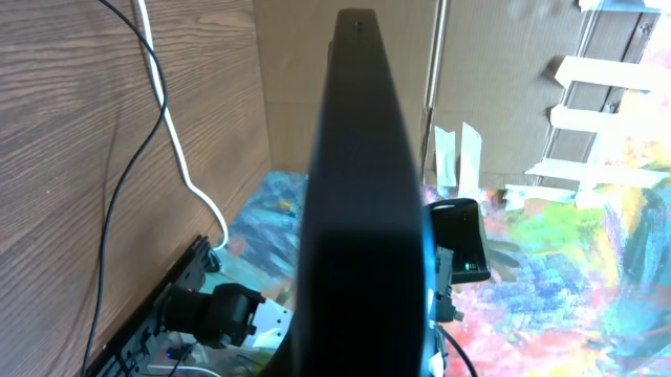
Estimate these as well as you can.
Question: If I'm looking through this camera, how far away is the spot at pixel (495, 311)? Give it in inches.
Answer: about 47 inches

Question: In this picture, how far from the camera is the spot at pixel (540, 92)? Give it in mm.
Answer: about 805 millimetres

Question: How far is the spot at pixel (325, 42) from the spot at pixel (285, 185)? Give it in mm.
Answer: about 443 millimetres

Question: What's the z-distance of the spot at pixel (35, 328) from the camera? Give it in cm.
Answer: about 36 centimetres

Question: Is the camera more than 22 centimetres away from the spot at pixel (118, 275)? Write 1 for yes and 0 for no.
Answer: 1

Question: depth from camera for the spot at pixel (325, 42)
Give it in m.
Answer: about 0.83 metres

